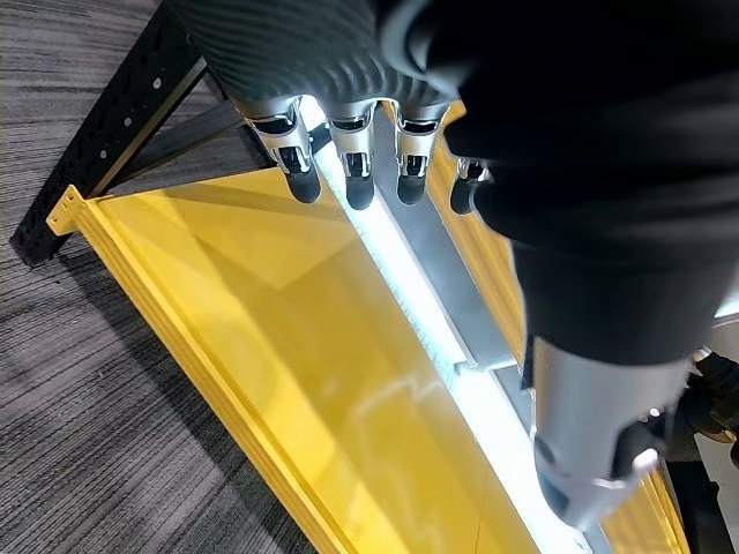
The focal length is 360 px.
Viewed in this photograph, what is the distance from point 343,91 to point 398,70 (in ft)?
0.055

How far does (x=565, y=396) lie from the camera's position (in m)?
0.066

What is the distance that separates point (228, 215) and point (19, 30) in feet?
1.613

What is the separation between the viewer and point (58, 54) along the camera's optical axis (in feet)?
1.976

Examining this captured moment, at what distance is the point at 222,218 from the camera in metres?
0.493

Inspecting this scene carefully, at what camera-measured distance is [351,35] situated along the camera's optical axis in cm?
6.7

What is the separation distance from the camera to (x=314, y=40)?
70 millimetres

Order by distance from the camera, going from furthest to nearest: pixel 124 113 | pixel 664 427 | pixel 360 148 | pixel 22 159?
pixel 22 159 > pixel 124 113 > pixel 360 148 > pixel 664 427

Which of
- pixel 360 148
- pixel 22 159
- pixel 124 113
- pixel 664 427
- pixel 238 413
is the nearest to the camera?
pixel 664 427

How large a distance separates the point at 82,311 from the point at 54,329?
0.041 metres

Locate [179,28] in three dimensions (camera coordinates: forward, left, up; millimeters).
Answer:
(261, 145, 195)

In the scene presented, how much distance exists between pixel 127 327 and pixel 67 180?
250 millimetres

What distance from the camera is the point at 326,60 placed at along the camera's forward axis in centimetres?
7.4

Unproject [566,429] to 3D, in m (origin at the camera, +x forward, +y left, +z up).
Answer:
(0.069, -0.036, -0.026)

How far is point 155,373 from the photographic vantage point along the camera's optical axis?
551 millimetres

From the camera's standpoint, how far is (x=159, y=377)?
55.4cm

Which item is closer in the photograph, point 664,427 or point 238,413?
point 664,427

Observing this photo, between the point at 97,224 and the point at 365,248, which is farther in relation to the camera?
the point at 365,248

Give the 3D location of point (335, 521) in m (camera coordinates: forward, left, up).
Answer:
(0.468, 0.057, -0.293)

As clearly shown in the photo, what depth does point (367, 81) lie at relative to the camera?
79 millimetres

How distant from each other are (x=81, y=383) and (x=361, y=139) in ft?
1.749

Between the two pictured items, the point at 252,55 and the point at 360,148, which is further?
the point at 360,148

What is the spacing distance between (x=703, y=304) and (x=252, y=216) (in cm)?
55.7
